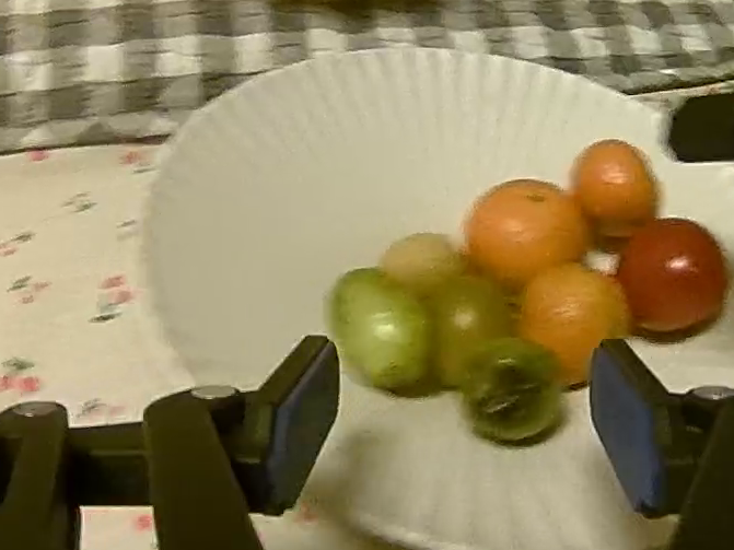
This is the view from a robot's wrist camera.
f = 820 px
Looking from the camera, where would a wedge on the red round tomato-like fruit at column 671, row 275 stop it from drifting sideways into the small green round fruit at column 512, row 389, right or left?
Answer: Left
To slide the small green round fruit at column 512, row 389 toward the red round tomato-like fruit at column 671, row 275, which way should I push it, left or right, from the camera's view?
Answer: Right
